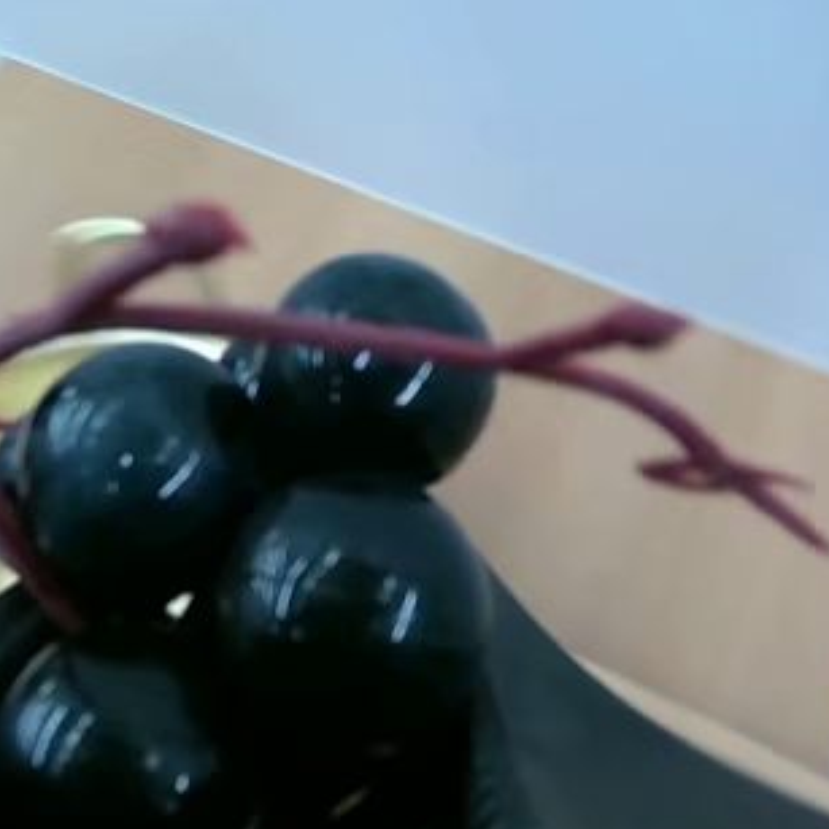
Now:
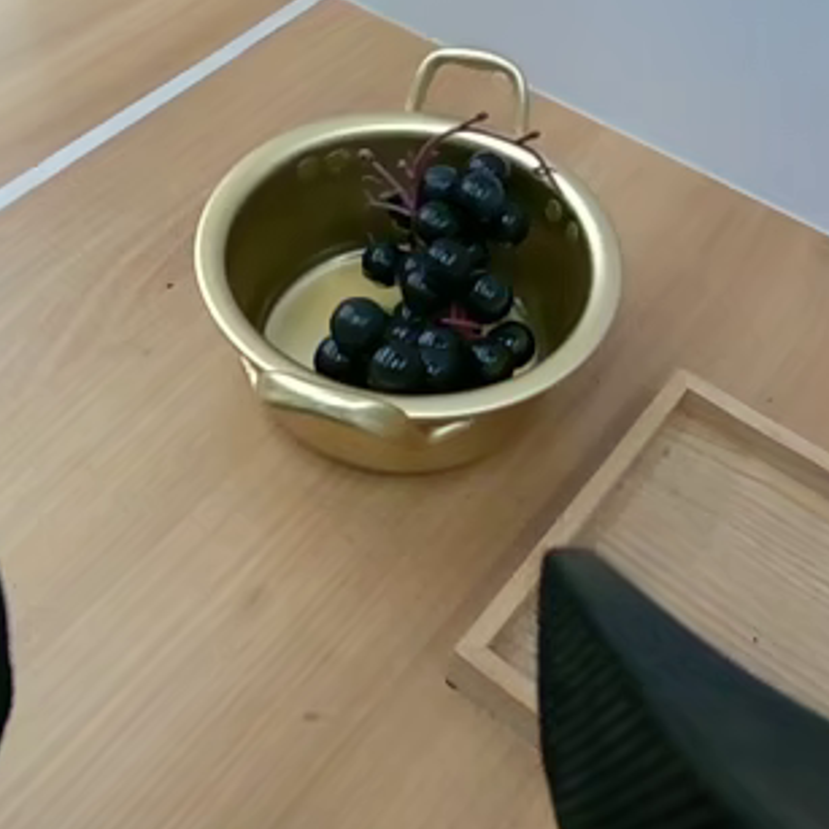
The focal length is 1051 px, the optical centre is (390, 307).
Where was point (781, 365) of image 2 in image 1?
[608, 529]
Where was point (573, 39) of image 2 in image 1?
[292, 100]
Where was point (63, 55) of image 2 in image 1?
out of view
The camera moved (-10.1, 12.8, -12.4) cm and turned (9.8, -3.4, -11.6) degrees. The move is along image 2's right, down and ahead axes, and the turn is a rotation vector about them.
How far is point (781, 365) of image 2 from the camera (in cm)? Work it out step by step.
Same point in image 1: (608, 529)
Lens distortion: small
With the camera's turn undone = (608, 529) rotated by (-9.8, 3.4, 11.6) degrees = (616, 779)
Parallax in y = 779 - 365 = 414 px
Pixels from centre = 779 - 307 = 472 px
Depth = (focal length * move down - pixels from centre * move ahead) / parallax = (1051 * 12.8 - 472 * (-12.4)) / 414 = (13452.8 - (-5852.8)) / 414 = 19305.6 / 414 = 46.6 cm
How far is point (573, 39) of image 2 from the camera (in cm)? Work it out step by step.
Same point in image 1: (292, 100)
Lens distortion: small
With the camera's turn undone = (292, 100) rotated by (-9.8, 3.4, 11.6) degrees = (380, 273)
Parallax in y = 273 - 39 = 234 px
Pixels from centre = 273 - 307 = -34 px
Depth = (focal length * move down - pixels from centre * move ahead) / parallax = (1051 * 12.8 - (-34) * (-12.4)) / 234 = (13452.8 - 421.6) / 234 = 13031.2 / 234 = 55.7 cm
